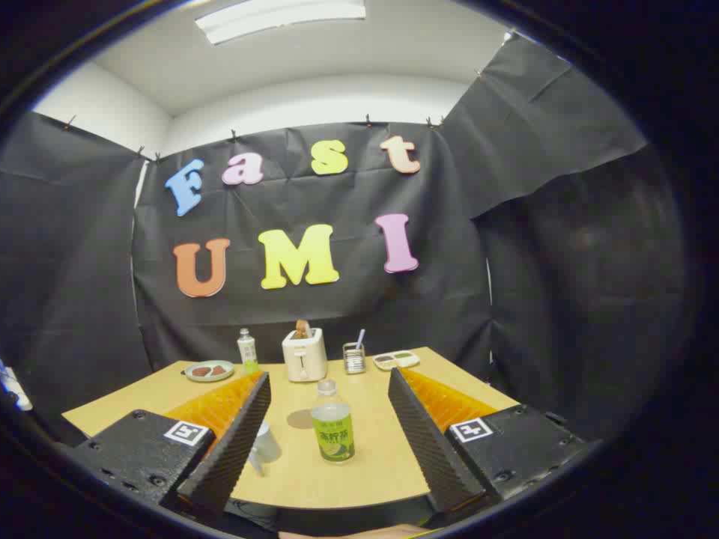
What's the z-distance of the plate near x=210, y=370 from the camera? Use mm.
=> 686 millimeters
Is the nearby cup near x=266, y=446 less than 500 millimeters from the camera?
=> yep
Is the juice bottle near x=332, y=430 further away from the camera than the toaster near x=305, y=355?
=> nope
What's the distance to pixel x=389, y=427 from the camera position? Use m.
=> 0.388 meters
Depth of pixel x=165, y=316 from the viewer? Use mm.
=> 870 millimeters
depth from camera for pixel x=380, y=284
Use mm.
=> 1056 millimeters
